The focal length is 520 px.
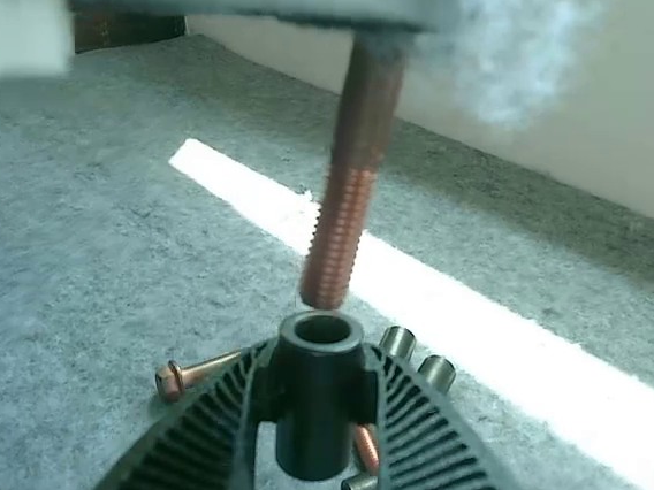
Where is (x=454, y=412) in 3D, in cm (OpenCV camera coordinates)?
(2.4, 3.1, 9.5)

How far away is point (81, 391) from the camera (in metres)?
0.247

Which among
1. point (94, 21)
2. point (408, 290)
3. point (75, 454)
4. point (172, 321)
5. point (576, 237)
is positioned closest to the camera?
point (75, 454)

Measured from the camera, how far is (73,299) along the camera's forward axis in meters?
0.296

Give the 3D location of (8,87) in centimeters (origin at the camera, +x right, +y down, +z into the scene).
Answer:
(-31.8, -15.7, 53.6)

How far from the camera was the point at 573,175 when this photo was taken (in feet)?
1.472

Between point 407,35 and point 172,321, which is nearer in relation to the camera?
point 407,35

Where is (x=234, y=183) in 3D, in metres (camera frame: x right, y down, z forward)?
(-0.073, -0.048, 0.413)

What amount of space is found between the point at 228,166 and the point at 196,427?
0.362 meters

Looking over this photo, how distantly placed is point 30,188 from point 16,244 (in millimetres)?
71

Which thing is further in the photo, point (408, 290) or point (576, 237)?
point (576, 237)

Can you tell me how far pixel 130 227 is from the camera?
14.03 inches

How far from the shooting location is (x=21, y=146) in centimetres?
43.8

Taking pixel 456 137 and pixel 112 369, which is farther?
pixel 456 137

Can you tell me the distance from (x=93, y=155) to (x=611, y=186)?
0.430 meters

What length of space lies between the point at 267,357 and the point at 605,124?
1.317 ft

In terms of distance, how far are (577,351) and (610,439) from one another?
0.057 m

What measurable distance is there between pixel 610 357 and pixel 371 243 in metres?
0.162

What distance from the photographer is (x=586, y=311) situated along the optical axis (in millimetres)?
318

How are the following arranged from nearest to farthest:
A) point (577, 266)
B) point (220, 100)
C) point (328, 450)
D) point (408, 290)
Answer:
point (328, 450) → point (408, 290) → point (577, 266) → point (220, 100)

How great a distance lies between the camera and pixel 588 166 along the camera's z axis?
0.437 metres

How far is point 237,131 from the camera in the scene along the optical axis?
491 mm

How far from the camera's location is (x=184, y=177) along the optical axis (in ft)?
1.360
